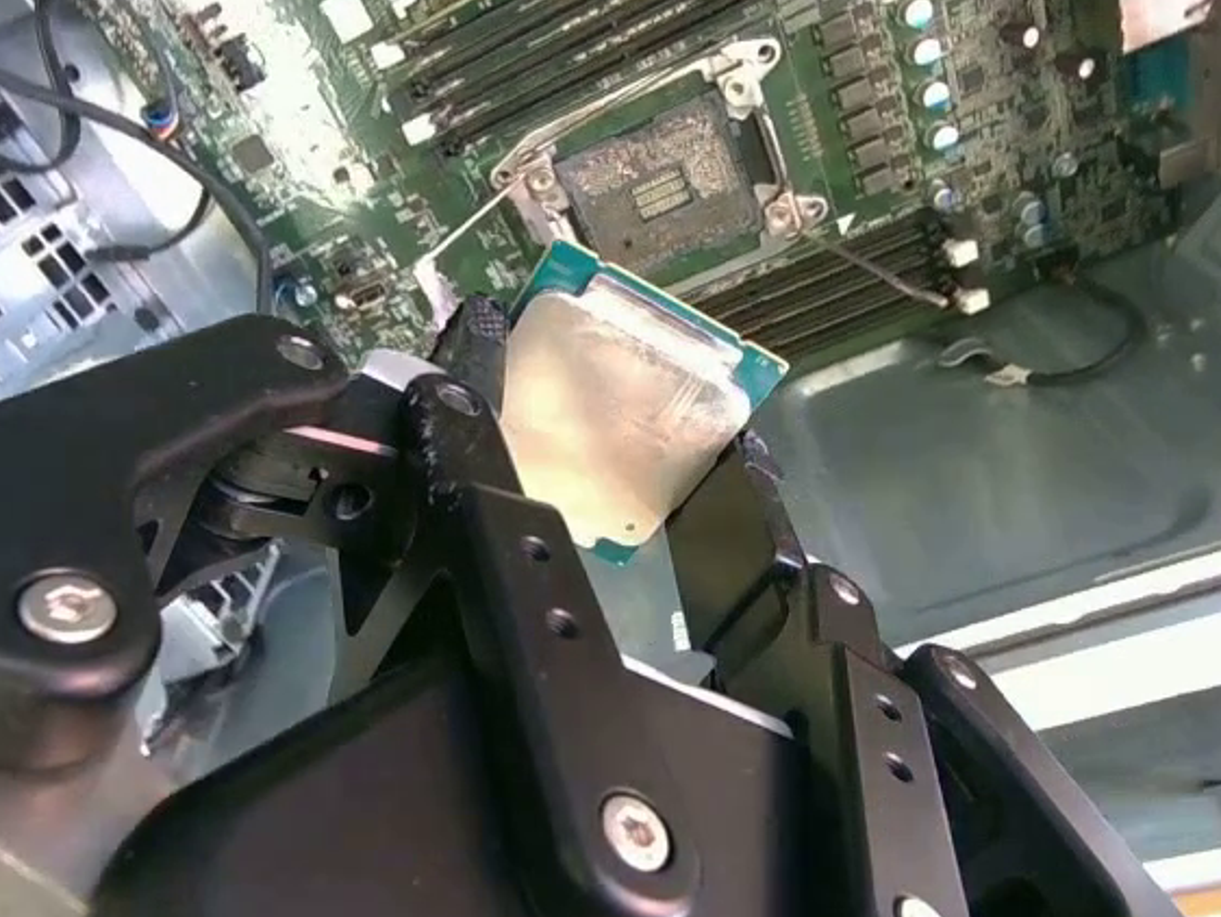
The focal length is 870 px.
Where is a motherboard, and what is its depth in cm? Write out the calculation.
Position in the image: (713, 118)
Endpoints: (194, 156), (1215, 156)
Size in pixels = 1215 - 194 = 1021 px
Physical size ≈ 32.9 cm
Depth = focal length * physical size / size in pixels = 870 * 32.9 / 1021 = 28.0 cm
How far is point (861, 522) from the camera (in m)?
0.271
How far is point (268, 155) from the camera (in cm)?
29.4
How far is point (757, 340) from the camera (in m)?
0.329
